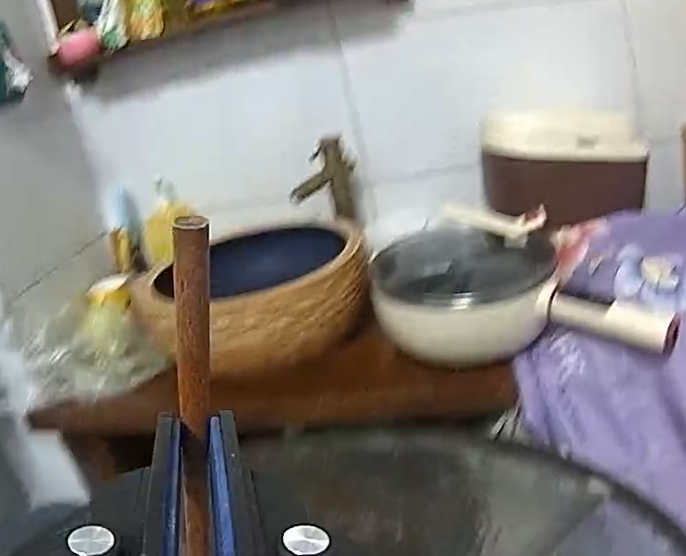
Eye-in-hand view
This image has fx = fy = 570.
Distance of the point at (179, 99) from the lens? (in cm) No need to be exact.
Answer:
About 110 centimeters.
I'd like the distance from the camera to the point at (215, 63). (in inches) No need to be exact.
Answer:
Approximately 42 inches.
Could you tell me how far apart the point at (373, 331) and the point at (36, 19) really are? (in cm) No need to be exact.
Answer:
Close to 94 centimeters.
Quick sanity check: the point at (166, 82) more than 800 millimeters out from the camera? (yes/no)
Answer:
yes
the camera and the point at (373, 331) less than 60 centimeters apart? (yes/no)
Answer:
no
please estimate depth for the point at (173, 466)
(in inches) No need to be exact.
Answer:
Approximately 4 inches.
